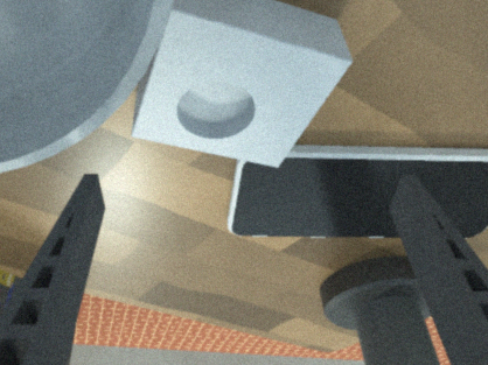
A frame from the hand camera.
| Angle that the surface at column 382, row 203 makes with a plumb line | 90° |
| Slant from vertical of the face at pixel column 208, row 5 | 0° |
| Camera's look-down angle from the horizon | 38° |
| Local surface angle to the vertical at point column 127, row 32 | 11° |
